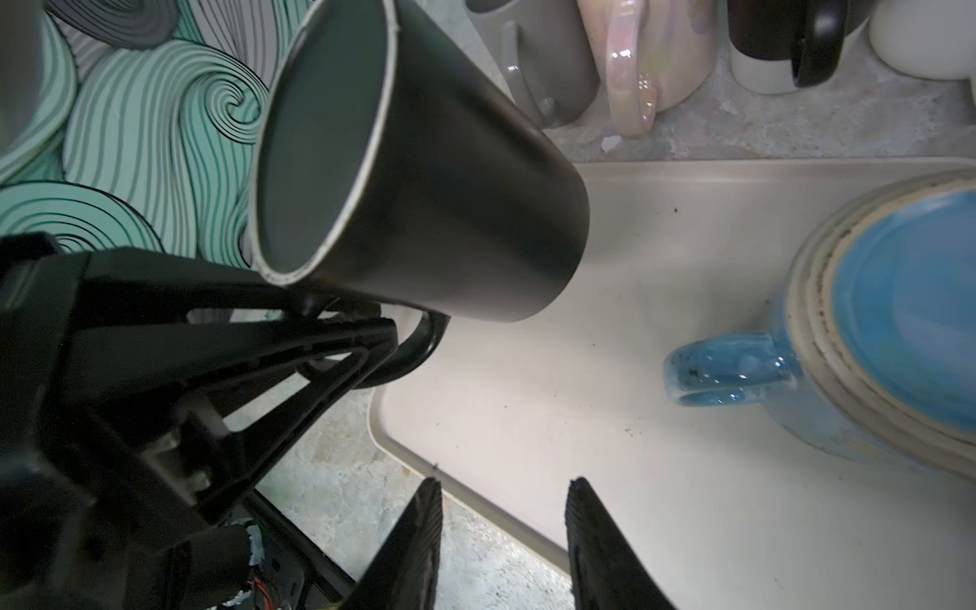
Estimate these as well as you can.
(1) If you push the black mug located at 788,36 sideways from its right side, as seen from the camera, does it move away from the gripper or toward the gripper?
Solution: toward the gripper
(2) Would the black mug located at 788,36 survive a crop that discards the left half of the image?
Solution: yes
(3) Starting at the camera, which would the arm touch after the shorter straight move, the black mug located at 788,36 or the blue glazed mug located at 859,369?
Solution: the blue glazed mug
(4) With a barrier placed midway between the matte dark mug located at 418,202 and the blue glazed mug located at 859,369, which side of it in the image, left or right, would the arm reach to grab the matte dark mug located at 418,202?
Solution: left
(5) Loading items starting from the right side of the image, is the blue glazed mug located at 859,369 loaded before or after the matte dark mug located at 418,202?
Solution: before
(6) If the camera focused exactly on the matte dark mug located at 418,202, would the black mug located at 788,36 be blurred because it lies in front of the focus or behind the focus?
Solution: behind the focus
